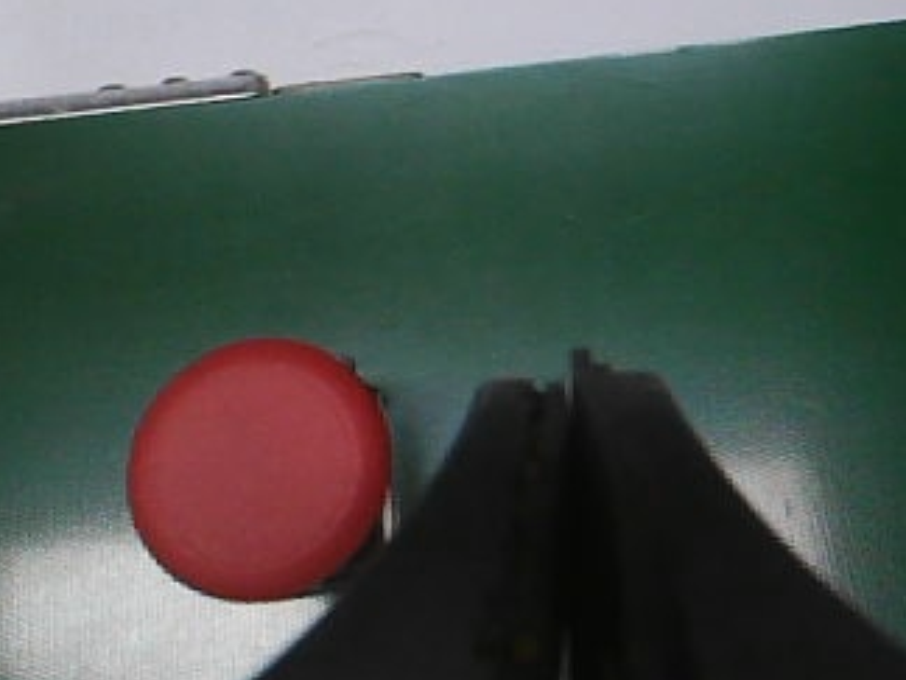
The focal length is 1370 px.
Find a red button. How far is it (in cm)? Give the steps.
Pixel: (264, 440)
Opposite edges: (130, 470), (390, 470)
Span in pixels = 390 - 130 = 260 px
Actual span ≈ 4.1 cm
Depth = focal length * actual span / span in pixels = 1370 * 4.1 / 260 = 21.6 cm
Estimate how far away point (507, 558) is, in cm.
8.5
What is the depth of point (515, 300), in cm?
28.5
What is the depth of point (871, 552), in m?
0.273
